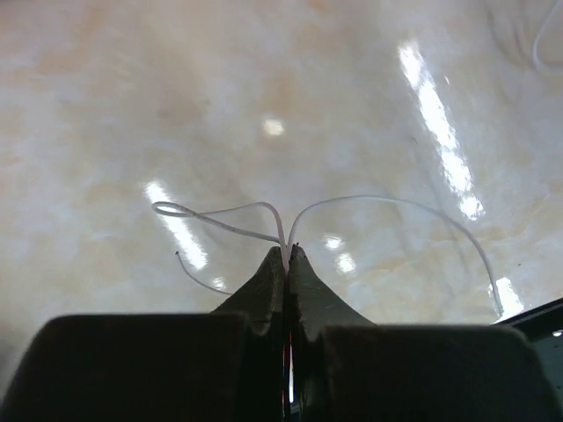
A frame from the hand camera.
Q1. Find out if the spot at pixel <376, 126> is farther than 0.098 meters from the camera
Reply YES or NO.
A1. YES

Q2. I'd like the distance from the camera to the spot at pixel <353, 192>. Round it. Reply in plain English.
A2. Looks like 0.19 meters.

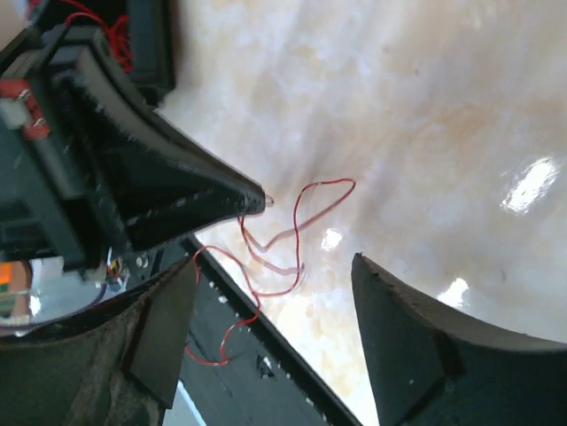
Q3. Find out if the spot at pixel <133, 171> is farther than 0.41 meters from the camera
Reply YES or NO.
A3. NO

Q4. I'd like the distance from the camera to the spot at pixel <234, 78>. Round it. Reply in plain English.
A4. Looks like 0.27 meters.

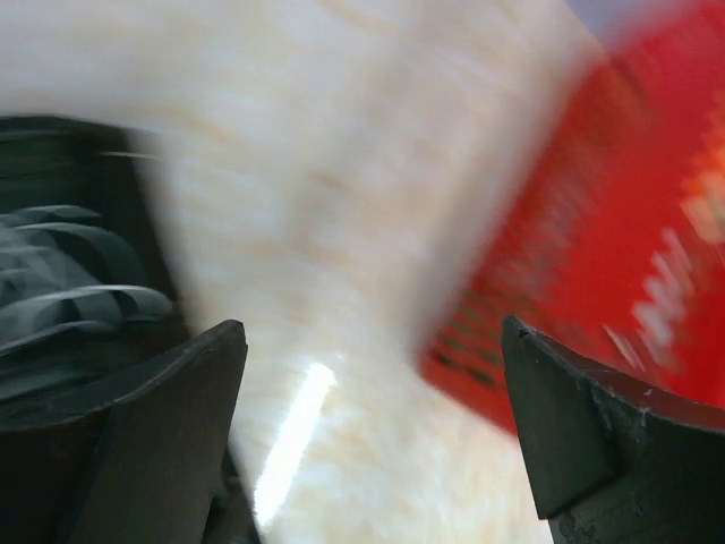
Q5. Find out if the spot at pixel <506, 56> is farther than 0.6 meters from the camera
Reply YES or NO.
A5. NO

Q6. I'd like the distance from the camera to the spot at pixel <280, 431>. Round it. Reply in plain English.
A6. Looks like 0.33 meters.

